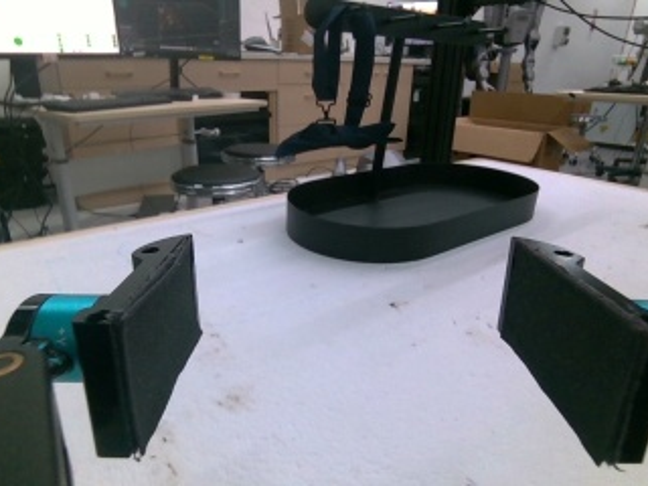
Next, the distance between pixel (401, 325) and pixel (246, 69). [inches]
107.5 inches.
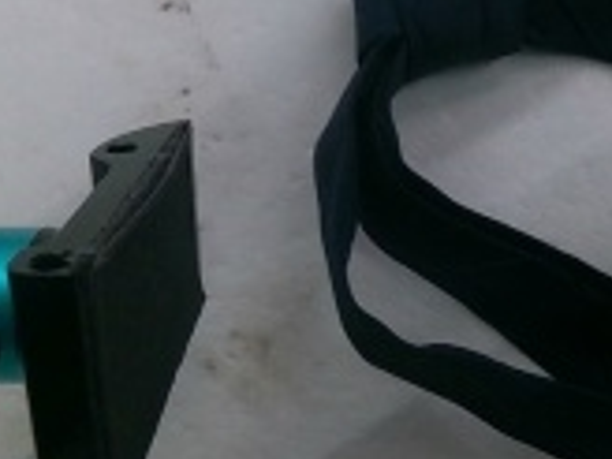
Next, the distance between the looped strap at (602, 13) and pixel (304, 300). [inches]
2.3 inches.
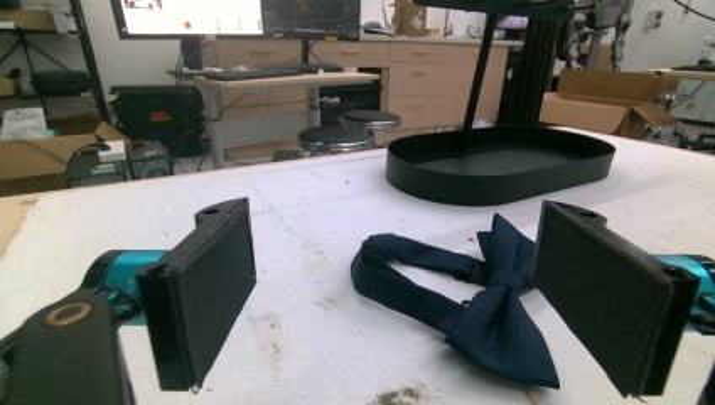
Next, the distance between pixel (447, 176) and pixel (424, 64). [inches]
109.2 inches.
